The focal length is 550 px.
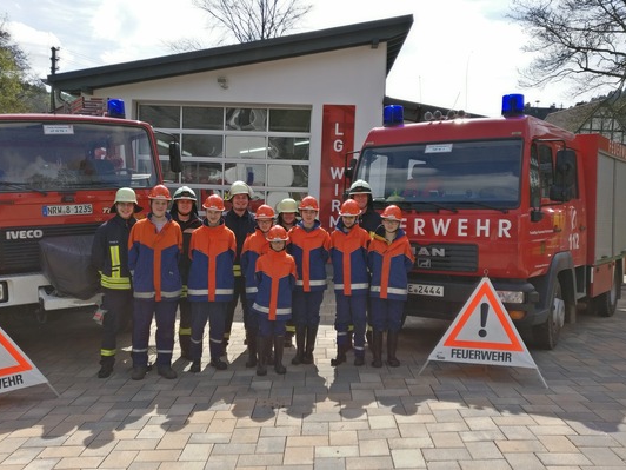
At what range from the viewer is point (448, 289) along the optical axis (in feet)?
18.8

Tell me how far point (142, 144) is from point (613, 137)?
31.4 meters

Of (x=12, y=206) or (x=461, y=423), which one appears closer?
(x=461, y=423)

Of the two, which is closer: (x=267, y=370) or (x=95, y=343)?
(x=267, y=370)

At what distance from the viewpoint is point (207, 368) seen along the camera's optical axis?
5.51m

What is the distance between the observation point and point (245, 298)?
222 inches

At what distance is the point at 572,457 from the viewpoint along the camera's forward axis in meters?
3.60

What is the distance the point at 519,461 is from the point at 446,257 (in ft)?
8.34

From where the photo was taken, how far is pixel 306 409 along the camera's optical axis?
14.5 feet

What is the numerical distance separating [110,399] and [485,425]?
301 centimetres

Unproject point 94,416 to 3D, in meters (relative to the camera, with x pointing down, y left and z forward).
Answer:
(1.42, 1.71, 4.23)

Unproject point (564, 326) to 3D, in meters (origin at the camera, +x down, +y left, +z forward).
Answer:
(1.28, -3.49, 7.95)

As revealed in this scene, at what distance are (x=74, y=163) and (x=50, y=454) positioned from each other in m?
3.22

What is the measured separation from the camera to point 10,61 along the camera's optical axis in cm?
1920

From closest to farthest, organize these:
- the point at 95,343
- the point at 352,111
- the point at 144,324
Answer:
the point at 144,324 < the point at 95,343 < the point at 352,111

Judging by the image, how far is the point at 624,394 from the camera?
16.3 feet

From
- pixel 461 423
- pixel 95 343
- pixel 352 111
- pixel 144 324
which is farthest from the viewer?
pixel 352 111

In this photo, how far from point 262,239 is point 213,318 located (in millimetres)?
906

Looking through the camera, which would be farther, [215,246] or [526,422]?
[215,246]

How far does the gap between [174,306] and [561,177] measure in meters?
4.15

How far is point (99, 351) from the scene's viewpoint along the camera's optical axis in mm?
6179

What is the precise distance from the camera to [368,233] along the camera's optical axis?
5638 mm

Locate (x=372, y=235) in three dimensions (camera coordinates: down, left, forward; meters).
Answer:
(0.00, -0.59, 5.56)
